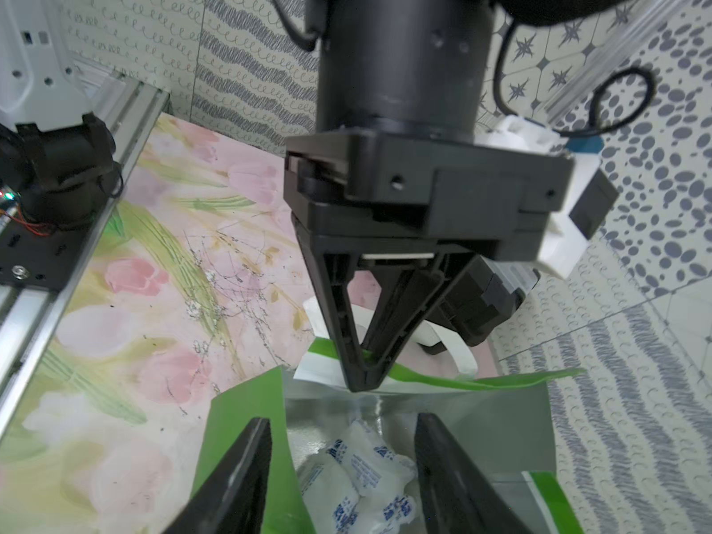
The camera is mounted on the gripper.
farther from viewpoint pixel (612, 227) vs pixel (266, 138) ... pixel (266, 138)
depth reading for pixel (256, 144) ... 657 mm
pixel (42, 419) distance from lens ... 266 mm
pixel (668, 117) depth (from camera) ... 508 mm
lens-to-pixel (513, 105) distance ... 660 mm
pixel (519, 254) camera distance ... 89 mm
